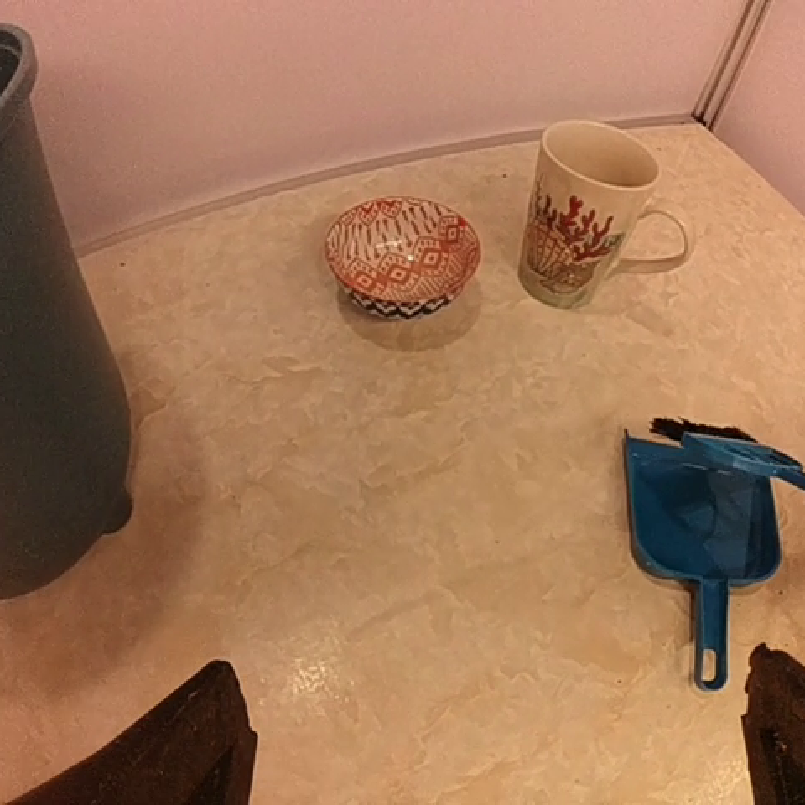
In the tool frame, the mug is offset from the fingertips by 64 mm to the right, 34 mm up and 359 mm forward.
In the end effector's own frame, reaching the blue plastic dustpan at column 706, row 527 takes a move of 156 mm to the right, 168 mm down and 257 mm forward.
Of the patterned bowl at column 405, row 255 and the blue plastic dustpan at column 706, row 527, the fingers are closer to the blue plastic dustpan.
